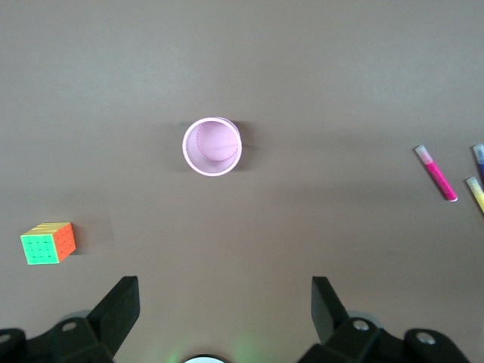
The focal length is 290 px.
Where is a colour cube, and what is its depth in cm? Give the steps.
Position in the image: (48, 243)
Opposite edges: (44, 223), (51, 263)
Apparent size = sqrt((51 - 44)^2 + (263 - 223)^2) = 41 px
Actual size: about 8.1 cm
Depth = focal length * actual size / apparent size = 290 * 8.1 / 41 = 57.3 cm
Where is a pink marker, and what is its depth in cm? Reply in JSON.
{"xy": [431, 165], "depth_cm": 54.3}
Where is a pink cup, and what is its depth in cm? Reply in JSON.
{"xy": [212, 143], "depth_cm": 53.8}
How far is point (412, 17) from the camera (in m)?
0.486
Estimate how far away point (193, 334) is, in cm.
65.0
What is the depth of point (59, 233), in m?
0.550
